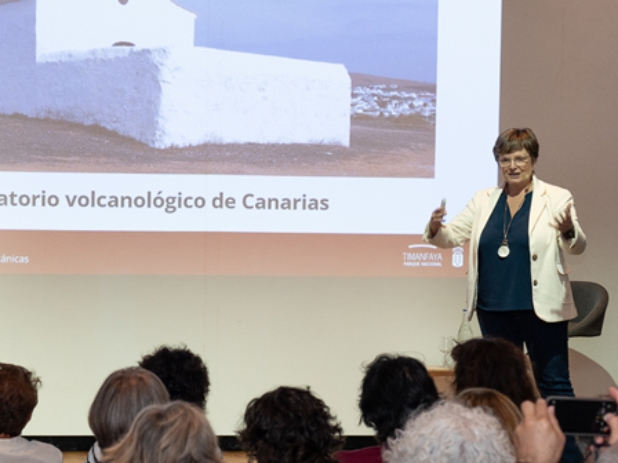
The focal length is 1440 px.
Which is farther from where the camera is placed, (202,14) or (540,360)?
(202,14)

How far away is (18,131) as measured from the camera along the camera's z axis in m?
7.91

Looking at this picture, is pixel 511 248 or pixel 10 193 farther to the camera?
pixel 10 193

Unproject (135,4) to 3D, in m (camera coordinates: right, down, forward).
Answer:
(-0.98, -1.28, 8.14)

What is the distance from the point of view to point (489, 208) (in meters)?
6.35

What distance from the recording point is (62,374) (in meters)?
8.19

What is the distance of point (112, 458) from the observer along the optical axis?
2969 mm

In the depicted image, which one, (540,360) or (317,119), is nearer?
(540,360)

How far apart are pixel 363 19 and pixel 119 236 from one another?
6.24 ft

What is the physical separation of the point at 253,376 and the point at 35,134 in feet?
6.31

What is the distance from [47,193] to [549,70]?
315 centimetres

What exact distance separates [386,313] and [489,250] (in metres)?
2.39

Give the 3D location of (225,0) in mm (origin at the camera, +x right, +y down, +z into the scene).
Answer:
(-482, -1322, 8281)

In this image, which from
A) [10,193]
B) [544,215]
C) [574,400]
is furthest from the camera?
[10,193]

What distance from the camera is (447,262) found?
858cm

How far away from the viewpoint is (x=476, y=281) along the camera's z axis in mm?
6361

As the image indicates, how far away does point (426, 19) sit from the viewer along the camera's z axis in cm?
855

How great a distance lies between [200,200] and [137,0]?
119 cm

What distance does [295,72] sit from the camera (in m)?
8.38

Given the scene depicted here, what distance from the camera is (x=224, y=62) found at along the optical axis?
8.27 meters

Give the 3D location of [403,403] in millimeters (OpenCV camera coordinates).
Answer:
(263, 482, 4057)

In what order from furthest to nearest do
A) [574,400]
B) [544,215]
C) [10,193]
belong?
1. [10,193]
2. [544,215]
3. [574,400]

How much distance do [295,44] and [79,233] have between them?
1671 millimetres
